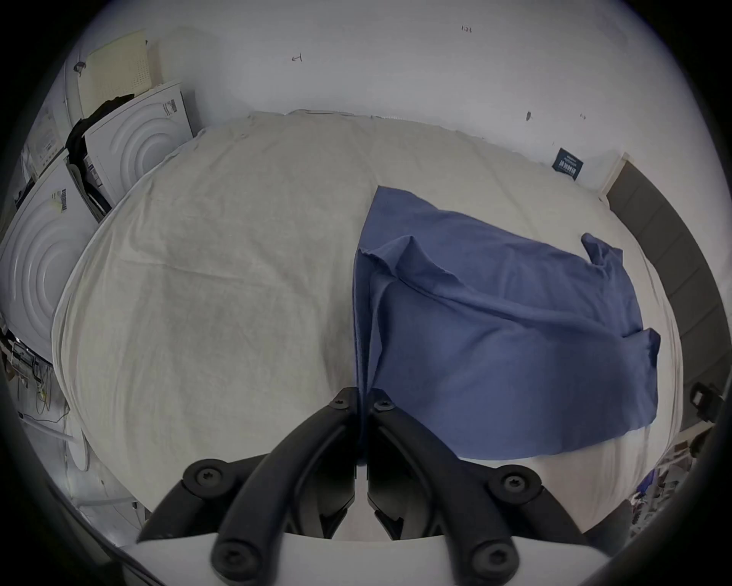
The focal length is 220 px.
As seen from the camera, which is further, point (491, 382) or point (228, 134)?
point (228, 134)

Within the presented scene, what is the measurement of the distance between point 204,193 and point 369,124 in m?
0.504

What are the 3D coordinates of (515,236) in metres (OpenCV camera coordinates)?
(0.229, -0.089, 0.277)

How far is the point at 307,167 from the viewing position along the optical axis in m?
0.343

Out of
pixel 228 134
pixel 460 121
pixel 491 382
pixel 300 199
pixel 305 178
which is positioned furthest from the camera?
pixel 460 121

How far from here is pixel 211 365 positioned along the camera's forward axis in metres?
0.166

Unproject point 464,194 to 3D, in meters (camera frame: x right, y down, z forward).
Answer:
(0.173, -0.175, 0.331)

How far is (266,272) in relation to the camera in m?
0.222

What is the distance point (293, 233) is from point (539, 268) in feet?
1.133

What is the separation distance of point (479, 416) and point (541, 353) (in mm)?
107

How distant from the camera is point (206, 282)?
0.692 feet

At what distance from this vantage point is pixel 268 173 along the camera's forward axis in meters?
0.333

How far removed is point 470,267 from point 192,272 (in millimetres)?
334

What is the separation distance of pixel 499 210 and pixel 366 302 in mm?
314

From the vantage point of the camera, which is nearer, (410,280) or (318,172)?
(410,280)

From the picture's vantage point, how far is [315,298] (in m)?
0.210

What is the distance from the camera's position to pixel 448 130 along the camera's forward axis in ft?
2.021

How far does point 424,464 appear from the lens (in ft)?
0.158

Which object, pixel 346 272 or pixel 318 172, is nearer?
pixel 346 272

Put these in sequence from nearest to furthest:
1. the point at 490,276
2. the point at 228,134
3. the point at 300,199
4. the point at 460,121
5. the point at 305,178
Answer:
1. the point at 490,276
2. the point at 300,199
3. the point at 305,178
4. the point at 228,134
5. the point at 460,121

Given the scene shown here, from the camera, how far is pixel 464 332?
0.600 ft

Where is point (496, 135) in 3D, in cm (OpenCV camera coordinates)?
(56.2, -68.2, 65.7)

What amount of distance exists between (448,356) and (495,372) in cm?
5.2
